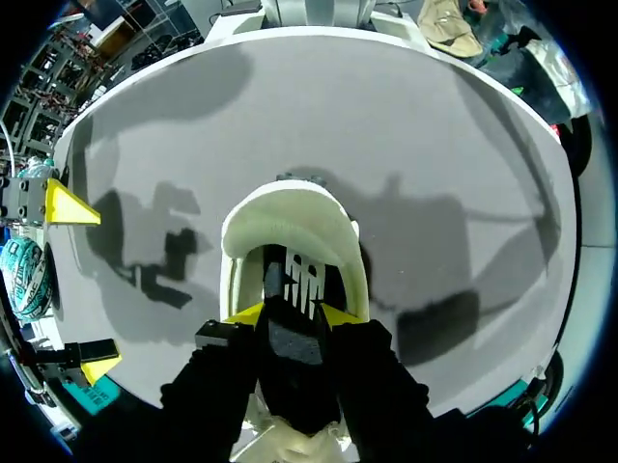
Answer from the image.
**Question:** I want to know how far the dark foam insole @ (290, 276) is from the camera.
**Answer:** 12.7 cm.

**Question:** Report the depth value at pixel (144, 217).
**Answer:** 18.9 cm.

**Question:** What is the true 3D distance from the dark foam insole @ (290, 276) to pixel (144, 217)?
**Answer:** 19.5 cm.

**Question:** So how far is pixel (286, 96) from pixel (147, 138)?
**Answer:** 19.0 cm.

